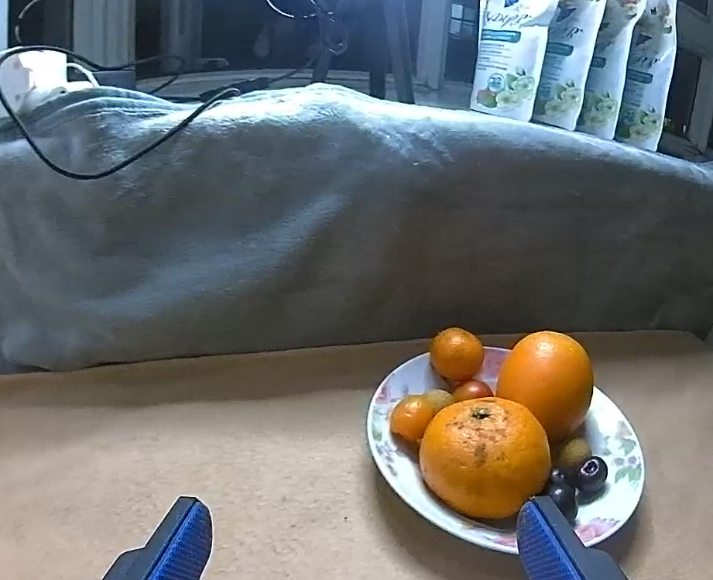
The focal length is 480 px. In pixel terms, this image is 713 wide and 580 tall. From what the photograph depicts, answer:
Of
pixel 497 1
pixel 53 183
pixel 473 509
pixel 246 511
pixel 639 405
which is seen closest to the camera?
pixel 473 509

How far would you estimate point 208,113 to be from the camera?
281 mm

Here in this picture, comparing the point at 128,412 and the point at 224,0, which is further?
the point at 224,0

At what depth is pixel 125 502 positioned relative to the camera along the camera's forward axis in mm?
232

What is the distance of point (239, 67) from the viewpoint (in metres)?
1.020

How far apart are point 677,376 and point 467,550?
0.950 feet

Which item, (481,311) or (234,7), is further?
(234,7)

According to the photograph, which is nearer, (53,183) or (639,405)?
(53,183)

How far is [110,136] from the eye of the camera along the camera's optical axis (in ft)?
0.850

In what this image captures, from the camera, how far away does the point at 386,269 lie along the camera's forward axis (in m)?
0.320

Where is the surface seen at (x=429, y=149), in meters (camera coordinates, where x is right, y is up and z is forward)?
(0.046, 0.093, 0.301)

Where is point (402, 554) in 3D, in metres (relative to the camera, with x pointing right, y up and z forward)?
(0.024, -0.135, 0.219)

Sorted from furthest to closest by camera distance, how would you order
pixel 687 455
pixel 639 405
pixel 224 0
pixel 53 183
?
pixel 224 0 → pixel 639 405 → pixel 687 455 → pixel 53 183

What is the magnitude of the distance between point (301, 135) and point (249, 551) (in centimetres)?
24.3

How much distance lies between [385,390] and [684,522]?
0.224 metres

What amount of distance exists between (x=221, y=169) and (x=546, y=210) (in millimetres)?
230

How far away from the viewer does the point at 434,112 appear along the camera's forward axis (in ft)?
1.024

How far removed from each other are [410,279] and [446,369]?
6.7 cm

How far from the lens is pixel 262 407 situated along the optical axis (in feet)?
1.023

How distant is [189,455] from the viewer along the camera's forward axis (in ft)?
0.881

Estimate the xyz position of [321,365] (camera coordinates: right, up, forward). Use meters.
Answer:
(-0.025, -0.053, 0.337)

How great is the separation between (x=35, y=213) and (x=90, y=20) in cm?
78.1

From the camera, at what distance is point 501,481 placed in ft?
0.694
